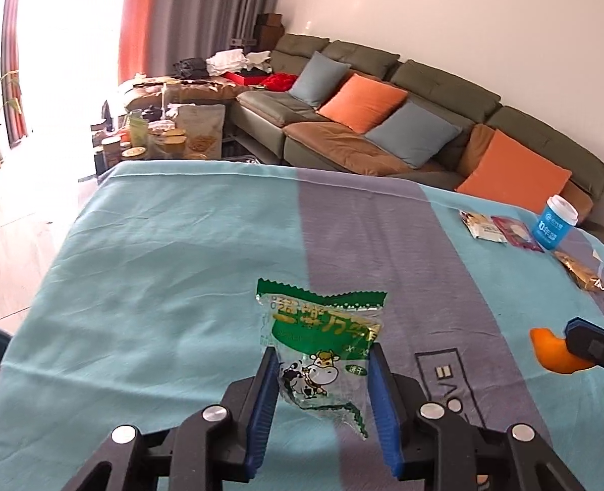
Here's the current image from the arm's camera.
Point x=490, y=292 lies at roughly 25 centimeters from the camera.
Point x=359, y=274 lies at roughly 24 centimeters from the camera.
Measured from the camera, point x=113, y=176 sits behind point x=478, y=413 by 14 centimeters.
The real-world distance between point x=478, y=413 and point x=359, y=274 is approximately 14 centimeters.
